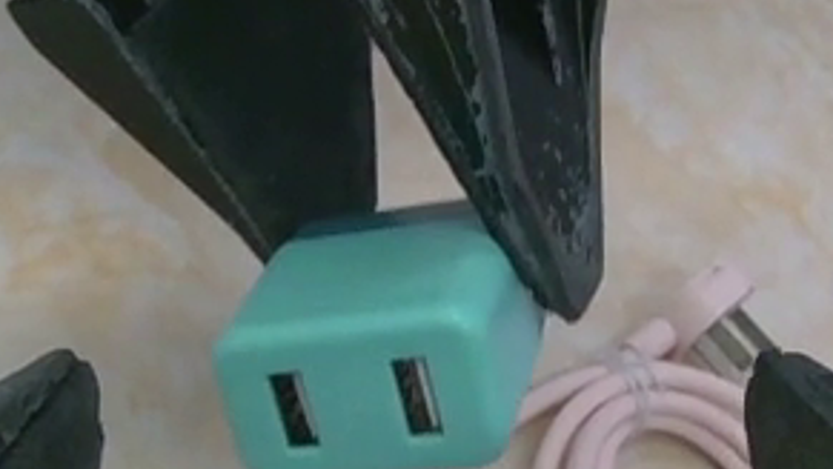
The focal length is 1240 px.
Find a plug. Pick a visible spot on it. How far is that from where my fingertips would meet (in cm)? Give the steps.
Where the fingertips would meet: at (431, 382), depth ≈ 14.9 cm
Plug: at (376, 353), depth ≈ 16.7 cm
Ahead = object depth - fingertip depth = 16.7 - 14.9 = 1.8 cm
Right of the fingertips ≈ -0.8 cm
Down from the fingertips ≈ -0.1 cm
Total distance = √(ahead² + right² + down²) = √(1.8² + (-0.8)² + (-0.1)²) = 2.0 cm
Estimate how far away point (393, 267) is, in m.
0.18
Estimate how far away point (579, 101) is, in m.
0.19
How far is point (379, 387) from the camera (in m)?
0.17
